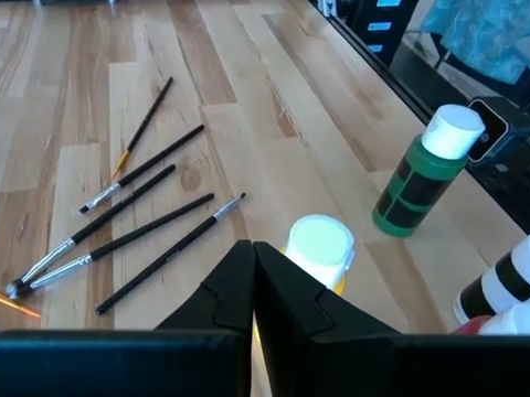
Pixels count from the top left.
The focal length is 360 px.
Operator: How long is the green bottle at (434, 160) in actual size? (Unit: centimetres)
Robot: ~10.0 centimetres
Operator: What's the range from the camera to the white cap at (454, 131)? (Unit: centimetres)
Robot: ~20.3 centimetres
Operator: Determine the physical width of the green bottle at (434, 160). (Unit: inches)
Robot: ~1.3 inches
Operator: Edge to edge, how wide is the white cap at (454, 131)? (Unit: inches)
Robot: ~1.1 inches
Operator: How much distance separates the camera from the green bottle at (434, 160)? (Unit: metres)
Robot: ~0.217 metres
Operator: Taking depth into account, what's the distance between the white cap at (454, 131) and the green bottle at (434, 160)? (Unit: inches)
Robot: ~0.8 inches
